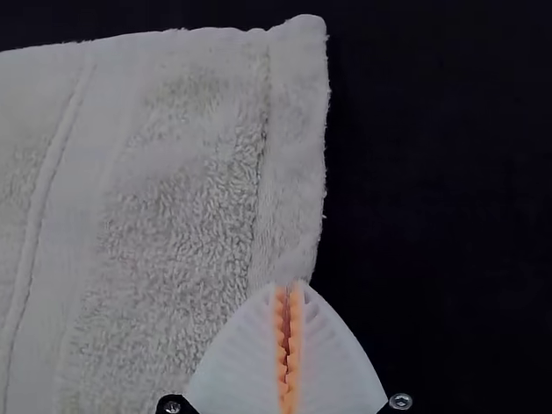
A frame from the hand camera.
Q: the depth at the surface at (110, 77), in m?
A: Estimated at 0.175 m.
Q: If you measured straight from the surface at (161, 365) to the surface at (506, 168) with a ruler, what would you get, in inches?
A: I get 4.8 in.
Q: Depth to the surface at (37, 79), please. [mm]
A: It's about 180 mm away.
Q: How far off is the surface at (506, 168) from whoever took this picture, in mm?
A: 142 mm from the camera.
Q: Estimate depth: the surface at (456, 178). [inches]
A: I'd estimate 5.6 in.
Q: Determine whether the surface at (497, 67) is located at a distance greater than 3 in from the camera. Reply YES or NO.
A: YES
